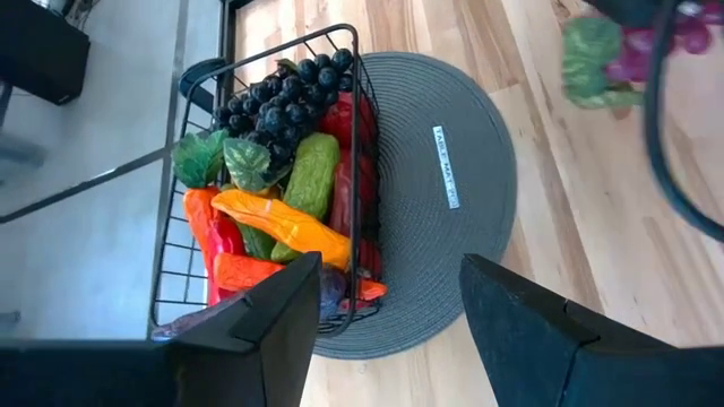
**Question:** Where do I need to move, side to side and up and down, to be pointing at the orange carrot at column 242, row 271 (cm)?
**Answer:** left: 10.9 centimetres / down: 9.5 centimetres

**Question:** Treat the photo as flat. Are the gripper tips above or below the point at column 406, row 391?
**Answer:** above

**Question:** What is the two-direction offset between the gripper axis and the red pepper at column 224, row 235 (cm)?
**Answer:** left: 12.9 centimetres / down: 7.4 centimetres

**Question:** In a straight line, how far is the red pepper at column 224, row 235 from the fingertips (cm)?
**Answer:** approximately 23.9 centimetres

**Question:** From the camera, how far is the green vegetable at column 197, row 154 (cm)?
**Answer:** approximately 36.5 centimetres

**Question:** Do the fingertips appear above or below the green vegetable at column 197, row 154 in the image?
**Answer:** below

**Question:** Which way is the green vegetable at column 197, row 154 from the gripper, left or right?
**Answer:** left

